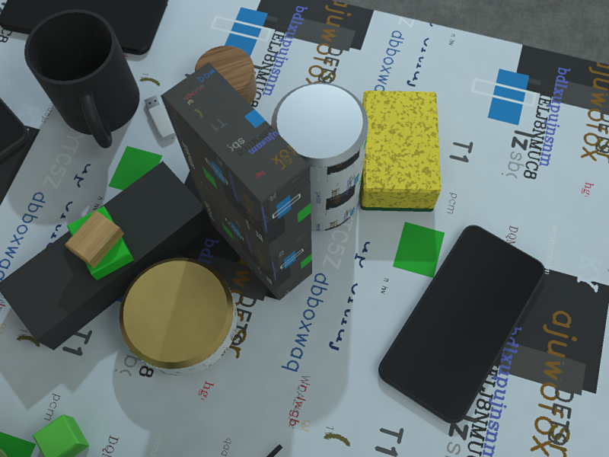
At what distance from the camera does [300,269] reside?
0.496m

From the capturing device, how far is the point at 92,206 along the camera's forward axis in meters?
0.556

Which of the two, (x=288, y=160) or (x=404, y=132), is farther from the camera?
(x=404, y=132)

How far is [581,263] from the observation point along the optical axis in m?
0.530

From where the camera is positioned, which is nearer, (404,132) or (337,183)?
(337,183)

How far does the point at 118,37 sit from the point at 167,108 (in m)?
0.270

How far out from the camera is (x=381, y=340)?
50.9 centimetres

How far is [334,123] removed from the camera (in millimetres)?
442

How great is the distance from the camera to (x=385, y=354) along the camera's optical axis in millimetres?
498

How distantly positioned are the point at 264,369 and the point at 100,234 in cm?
15.8

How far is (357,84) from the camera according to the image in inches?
23.52

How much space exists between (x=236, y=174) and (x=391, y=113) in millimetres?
224

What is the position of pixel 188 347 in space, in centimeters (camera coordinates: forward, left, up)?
(47.4, 8.4, -8.6)

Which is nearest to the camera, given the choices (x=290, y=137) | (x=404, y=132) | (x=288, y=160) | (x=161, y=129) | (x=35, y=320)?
(x=288, y=160)

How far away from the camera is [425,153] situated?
20.65 inches

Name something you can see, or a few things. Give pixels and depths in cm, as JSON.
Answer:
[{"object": "sponge", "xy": [401, 151], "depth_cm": 52.5}, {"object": "box", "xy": [245, 177], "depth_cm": 35.4}]

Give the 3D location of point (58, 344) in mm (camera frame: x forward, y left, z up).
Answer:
(509, 190, -90)

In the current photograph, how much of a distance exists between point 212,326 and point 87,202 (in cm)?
16.8
